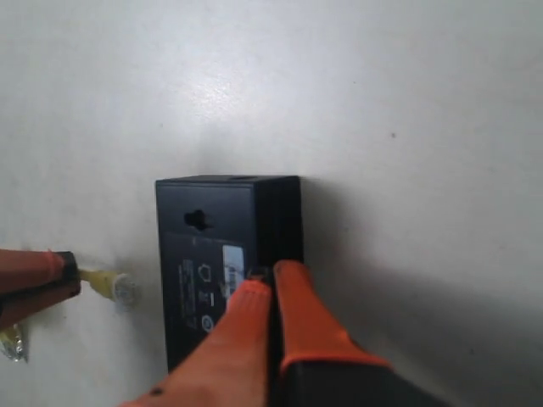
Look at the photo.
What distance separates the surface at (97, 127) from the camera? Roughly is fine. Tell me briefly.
Depth: 24 centimeters.

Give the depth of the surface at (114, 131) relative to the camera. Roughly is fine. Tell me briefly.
Around 23 centimeters.

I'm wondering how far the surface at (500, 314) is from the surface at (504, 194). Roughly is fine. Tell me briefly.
Best guess: 3 centimeters.

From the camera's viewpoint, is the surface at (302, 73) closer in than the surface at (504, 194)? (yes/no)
No.

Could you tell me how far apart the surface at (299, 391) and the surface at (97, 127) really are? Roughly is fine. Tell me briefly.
Estimated: 21 centimeters.

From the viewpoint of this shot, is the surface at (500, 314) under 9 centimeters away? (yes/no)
No.

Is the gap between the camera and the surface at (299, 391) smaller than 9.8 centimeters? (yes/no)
Yes.

